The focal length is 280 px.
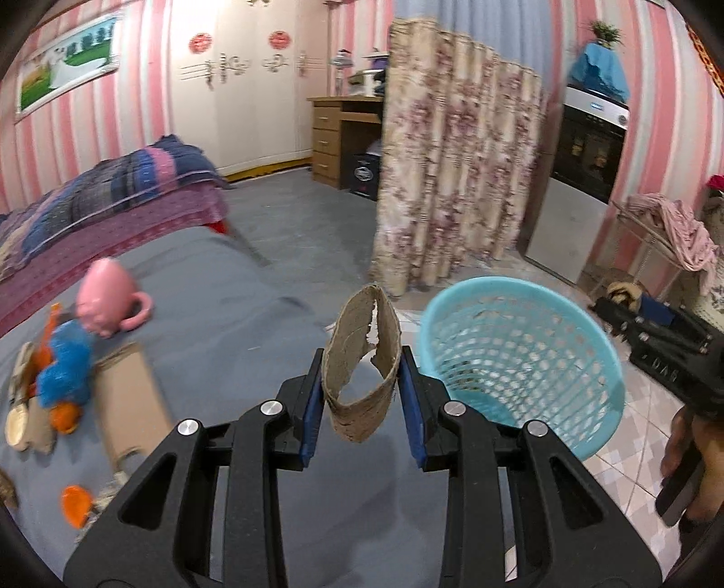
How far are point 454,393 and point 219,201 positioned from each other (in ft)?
3.611

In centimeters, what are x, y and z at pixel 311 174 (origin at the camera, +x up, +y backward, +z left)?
(98.9, -228.8, 43.4)

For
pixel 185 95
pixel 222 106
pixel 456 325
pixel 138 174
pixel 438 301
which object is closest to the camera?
pixel 438 301

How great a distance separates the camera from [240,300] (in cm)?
28.6

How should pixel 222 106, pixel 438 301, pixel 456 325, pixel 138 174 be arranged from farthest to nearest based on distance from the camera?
pixel 222 106
pixel 138 174
pixel 456 325
pixel 438 301

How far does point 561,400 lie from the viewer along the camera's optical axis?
0.291 m

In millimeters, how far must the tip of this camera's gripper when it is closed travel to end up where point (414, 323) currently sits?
862

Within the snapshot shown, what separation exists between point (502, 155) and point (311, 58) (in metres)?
2.317

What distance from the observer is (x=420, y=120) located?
630 mm

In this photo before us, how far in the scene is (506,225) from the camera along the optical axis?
1123 mm

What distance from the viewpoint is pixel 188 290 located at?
0.297 m

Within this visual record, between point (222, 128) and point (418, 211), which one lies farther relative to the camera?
point (222, 128)

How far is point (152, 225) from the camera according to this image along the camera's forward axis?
0.885m

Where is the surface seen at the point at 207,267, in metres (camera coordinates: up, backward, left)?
(0.026, -0.333, 0.206)

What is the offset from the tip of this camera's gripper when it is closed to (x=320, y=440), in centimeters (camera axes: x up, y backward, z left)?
(-7.6, -4.9, 3.0)

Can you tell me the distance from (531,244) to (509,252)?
0.154 m

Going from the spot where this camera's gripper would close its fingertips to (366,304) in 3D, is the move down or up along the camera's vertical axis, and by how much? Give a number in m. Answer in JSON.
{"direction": "up", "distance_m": 0.027}

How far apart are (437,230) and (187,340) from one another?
85.1 cm

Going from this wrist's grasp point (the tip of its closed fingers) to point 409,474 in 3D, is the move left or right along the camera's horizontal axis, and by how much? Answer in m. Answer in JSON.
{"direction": "right", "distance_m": 0.034}

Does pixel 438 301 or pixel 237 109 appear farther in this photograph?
pixel 237 109

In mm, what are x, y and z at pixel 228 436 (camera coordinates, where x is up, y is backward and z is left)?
(-43, -65, 38)

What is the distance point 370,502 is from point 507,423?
14.17 inches

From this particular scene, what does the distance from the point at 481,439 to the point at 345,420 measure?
57 millimetres

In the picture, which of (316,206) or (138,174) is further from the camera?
(316,206)

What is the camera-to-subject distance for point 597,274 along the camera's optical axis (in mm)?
1272

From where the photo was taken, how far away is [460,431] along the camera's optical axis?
6.5 cm

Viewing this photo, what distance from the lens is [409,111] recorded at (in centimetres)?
63.2
